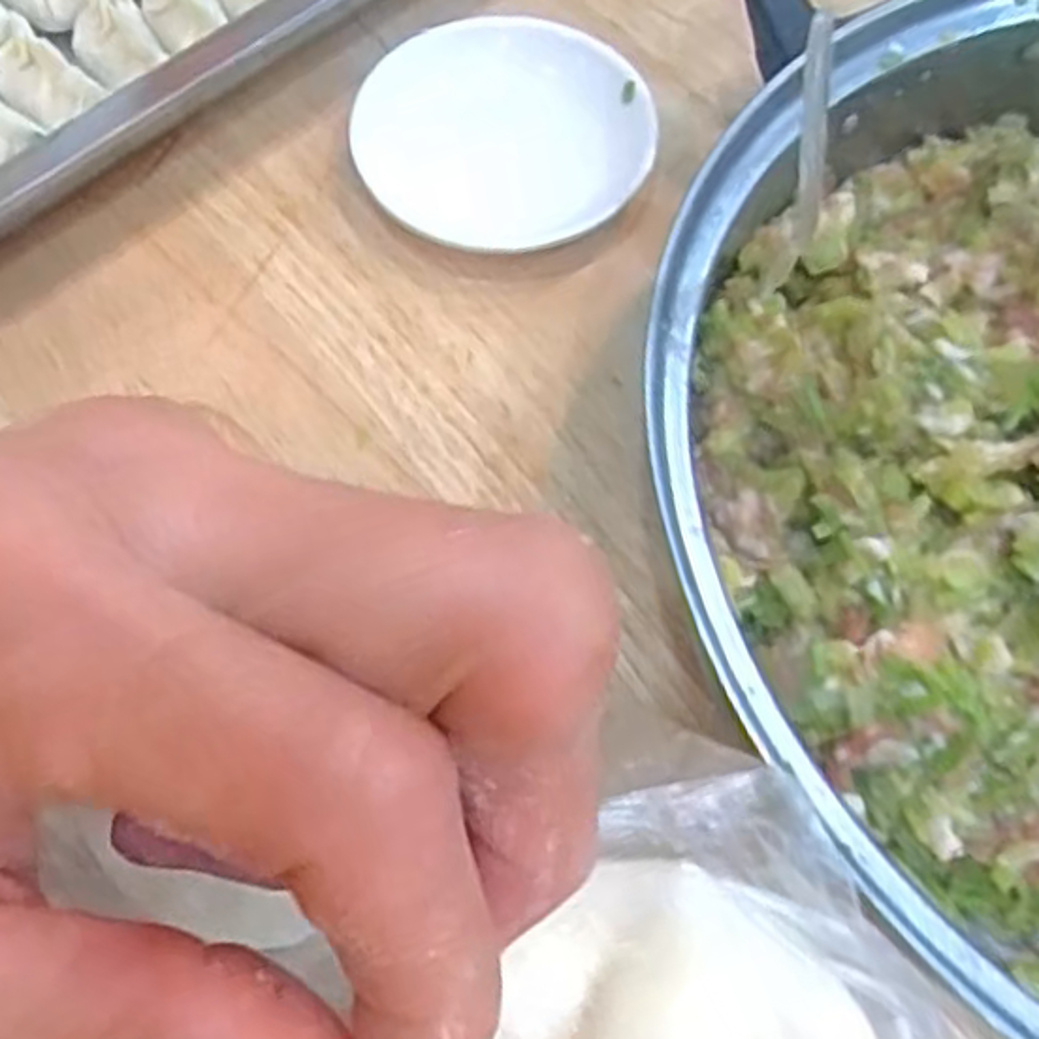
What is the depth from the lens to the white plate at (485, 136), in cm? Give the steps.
Edge pixels: (348, 134), (658, 134)
Actual size across the line of sight ≈ 9.3 cm
Size in pixels = 658 - 348 = 310 px
Focal length ≈ 1090 px
Depth = focal length × actual size / size in pixels = 1090 × 9.3 / 310 = 32.7 cm
